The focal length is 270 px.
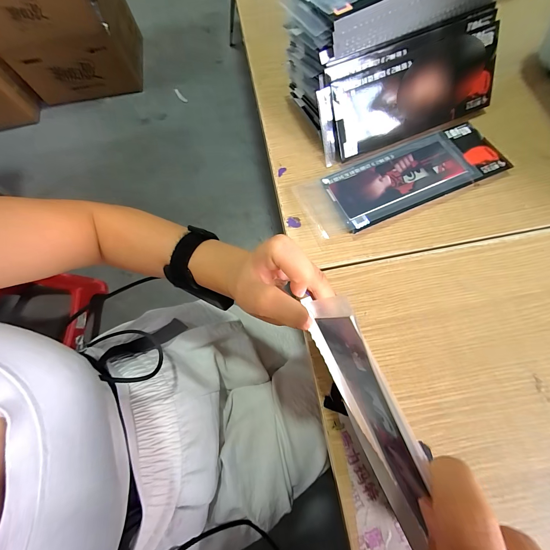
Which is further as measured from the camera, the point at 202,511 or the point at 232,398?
the point at 232,398

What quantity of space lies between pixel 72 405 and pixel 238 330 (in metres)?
0.256

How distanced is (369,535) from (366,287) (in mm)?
201

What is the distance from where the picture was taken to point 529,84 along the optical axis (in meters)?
0.339

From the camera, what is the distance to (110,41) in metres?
1.120

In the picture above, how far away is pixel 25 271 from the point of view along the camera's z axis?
0.753ft

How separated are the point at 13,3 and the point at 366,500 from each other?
1769 millimetres

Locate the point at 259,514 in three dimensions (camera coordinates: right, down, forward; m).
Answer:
(-0.020, 0.303, 0.341)

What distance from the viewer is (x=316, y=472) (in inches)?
14.61

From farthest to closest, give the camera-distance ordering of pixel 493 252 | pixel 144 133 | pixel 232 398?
1. pixel 144 133
2. pixel 232 398
3. pixel 493 252

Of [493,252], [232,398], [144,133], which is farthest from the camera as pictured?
[144,133]

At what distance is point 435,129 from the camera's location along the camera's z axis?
1.025 ft

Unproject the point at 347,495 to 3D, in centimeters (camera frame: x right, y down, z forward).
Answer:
(5.9, 18.0, 22.0)

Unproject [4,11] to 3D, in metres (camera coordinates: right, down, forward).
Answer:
(-1.013, -0.987, 1.010)

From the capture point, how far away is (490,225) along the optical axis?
0.281 metres

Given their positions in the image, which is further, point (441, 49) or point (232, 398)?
point (232, 398)

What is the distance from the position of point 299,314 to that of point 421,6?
11.97 inches

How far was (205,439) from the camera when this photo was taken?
336 millimetres

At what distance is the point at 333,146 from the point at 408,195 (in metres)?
0.100

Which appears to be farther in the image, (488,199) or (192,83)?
(192,83)

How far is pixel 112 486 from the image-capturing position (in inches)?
7.75

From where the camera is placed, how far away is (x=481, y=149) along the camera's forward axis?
0.297m

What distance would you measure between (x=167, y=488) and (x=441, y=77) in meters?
0.543
